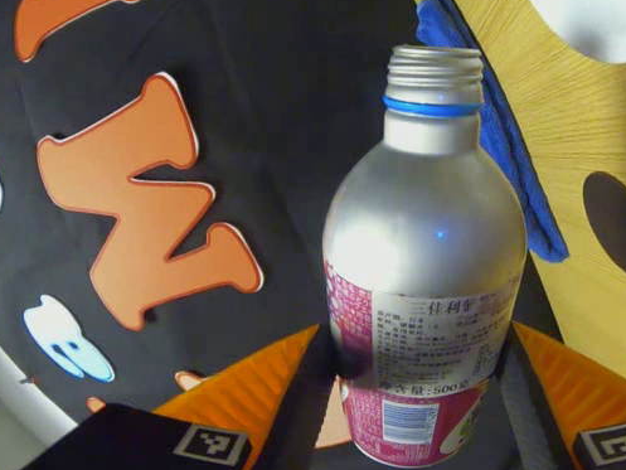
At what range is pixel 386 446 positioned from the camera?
140mm

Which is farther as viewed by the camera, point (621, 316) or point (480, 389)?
point (621, 316)

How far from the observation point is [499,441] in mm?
519

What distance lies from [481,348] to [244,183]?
402mm

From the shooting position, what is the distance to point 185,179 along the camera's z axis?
48.1 centimetres

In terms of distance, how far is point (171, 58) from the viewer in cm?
46.6

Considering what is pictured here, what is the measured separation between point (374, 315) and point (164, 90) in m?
0.48

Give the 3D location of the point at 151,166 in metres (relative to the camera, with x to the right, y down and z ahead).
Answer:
(-0.211, -0.089, 0.485)

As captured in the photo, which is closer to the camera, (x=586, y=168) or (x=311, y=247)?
(x=586, y=168)

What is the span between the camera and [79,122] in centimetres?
49.5

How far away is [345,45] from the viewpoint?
442mm

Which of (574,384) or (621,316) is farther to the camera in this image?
(621,316)

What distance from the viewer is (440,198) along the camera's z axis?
9.2 centimetres

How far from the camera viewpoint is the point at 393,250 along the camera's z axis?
9.5cm

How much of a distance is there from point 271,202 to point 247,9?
0.29 meters

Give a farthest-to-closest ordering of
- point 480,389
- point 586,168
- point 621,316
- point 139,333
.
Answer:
point 139,333, point 621,316, point 586,168, point 480,389

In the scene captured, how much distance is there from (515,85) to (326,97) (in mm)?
234

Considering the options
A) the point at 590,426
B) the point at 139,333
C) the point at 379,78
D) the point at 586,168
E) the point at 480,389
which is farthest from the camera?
the point at 139,333

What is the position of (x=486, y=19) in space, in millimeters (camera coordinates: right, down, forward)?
(136, -199, 261)

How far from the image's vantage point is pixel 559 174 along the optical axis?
28.1cm

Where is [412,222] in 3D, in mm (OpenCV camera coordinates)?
(23, -3, 93)

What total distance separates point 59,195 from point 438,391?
591 mm

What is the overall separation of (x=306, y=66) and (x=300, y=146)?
114mm
